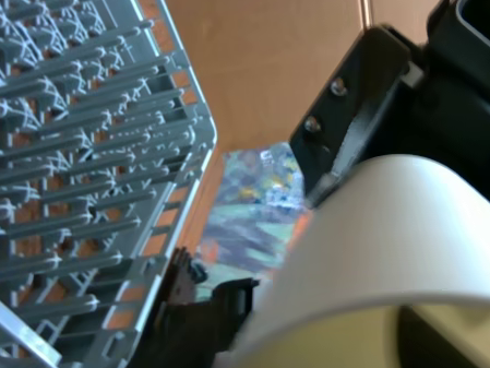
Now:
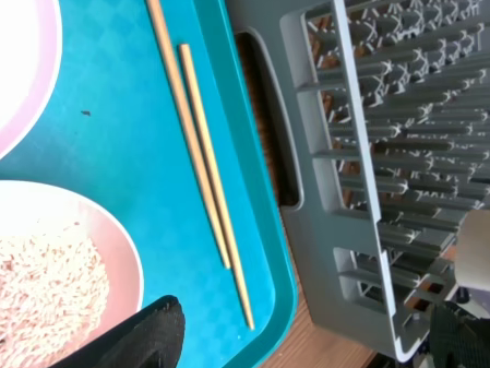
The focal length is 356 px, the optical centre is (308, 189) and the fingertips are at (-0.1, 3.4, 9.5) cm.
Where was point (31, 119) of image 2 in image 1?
out of view
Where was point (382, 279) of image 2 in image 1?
[13, 334]
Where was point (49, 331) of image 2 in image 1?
out of view
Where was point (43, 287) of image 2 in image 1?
out of view
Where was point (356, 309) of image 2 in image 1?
out of view
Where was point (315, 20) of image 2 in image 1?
out of view
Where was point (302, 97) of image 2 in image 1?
out of view
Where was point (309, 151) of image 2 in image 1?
out of view
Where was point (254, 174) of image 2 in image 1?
out of view
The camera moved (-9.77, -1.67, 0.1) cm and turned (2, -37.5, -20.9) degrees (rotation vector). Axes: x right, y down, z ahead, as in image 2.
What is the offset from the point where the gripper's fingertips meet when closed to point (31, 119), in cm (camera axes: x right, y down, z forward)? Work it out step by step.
In image 1: out of view, so can't triangulate
Estimated depth ≈ 18.0 cm
Right of the camera ≈ -14.3 cm
Down from the camera ≈ -3.6 cm
Offset = (right, down, depth) − fingertips = (-14.3, -3.6, 18.0) − (-0.1, 3.4, 9.5) = (-14.2, -7.0, 8.5) cm
Between the fingers? no
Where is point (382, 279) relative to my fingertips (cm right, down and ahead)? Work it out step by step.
In image 1: (13, 334)
Lens distortion: small
Corrected for the turn = (13, 334) rotated by (-2, 37.5, 20.9) degrees = (266, 259)
Parallax in x = 266 − 382 = -116 px
Pixels from centre = 266 − 308 = -42 px
Depth = (focal length × move right − pixels from centre × move ahead) / parallax = (356 × (-9.77) − (-42) × 0.1) / (-116) = (-3478.12 − (-4.2)) / (-116) = -3473.92 / (-116) = 29.9 cm
Right of the camera = (x − centre x) × depth / focal length = (382 − 308) × 29.9 / 356 = 6.2 cm
Down from the camera = (y − centre y) × depth / focal length = (279 − 189) × 29.9 / 356 = 7.6 cm
Offset = (right, down, depth) − fingertips = (6.2, 7.6, 29.9) − (-0.1, 3.4, 9.5) = (6.3, 4.2, 20.4) cm
Between the fingers? no
